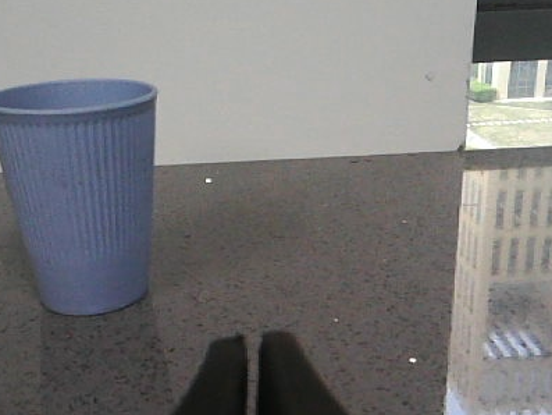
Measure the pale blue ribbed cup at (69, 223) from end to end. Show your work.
True size ≈ 12.3 cm
Endpoints: (69, 81), (69, 314)
Apparent size = 314 - 81 = 233 px
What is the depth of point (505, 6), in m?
0.89
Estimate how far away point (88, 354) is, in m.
0.31
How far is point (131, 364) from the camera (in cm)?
30.0
